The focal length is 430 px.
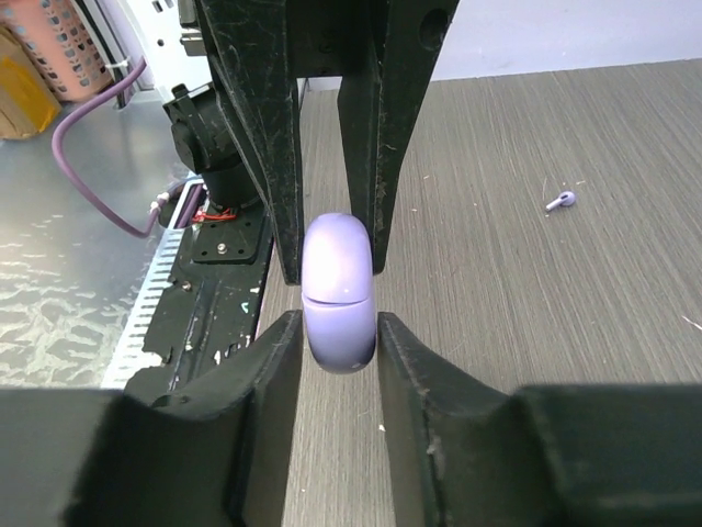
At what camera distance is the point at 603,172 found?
467mm

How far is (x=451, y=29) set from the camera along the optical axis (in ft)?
2.02

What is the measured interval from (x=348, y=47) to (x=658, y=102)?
1.857ft

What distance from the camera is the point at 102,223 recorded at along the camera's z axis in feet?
1.68

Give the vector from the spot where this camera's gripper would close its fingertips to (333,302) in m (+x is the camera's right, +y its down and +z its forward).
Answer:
(-0.001, -0.009, -0.032)

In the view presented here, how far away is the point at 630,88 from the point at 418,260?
1.327 ft

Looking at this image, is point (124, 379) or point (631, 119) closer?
point (124, 379)

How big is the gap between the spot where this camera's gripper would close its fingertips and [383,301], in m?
0.25

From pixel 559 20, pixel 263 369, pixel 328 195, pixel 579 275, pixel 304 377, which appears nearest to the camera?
pixel 263 369

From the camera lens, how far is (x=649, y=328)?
1.144ft

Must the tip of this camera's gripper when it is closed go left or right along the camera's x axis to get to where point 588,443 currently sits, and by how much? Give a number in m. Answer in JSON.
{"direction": "right", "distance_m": 0.020}

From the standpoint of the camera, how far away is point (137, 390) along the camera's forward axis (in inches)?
14.42

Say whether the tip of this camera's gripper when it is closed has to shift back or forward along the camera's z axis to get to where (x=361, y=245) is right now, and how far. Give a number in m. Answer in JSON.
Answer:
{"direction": "back", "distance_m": 0.025}

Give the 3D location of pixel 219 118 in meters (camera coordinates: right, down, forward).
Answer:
(-0.114, -0.137, 0.392)

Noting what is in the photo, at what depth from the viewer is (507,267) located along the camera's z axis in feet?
1.33

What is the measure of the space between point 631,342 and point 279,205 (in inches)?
13.35

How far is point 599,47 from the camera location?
2.043 ft

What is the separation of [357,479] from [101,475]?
30.4 centimetres

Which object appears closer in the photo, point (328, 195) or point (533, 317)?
point (533, 317)

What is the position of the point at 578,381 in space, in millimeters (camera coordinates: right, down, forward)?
(180, 87, 329)

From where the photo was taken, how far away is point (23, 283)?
46.2 centimetres

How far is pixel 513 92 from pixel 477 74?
0.309ft

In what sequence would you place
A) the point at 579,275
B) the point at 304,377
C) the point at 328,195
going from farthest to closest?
the point at 328,195 > the point at 579,275 > the point at 304,377

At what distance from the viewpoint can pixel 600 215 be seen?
430mm

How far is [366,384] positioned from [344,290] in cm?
24.8

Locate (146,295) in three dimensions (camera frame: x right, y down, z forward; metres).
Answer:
(-0.200, 0.028, 0.431)
